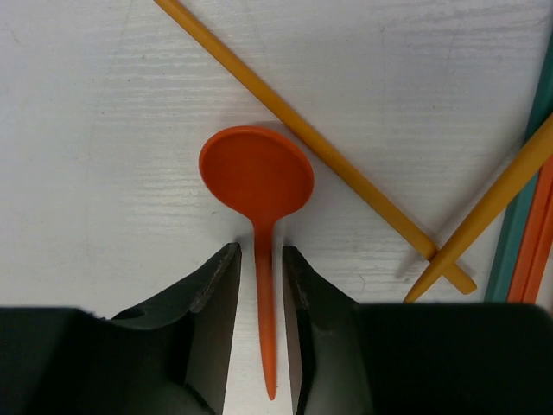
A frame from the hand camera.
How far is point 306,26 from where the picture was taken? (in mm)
102 mm
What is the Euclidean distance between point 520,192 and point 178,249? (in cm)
13.8 cm
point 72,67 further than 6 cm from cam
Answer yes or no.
yes
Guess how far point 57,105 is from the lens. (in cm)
12.2 cm
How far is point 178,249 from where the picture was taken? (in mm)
153 mm
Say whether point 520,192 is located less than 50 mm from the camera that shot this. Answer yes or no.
no
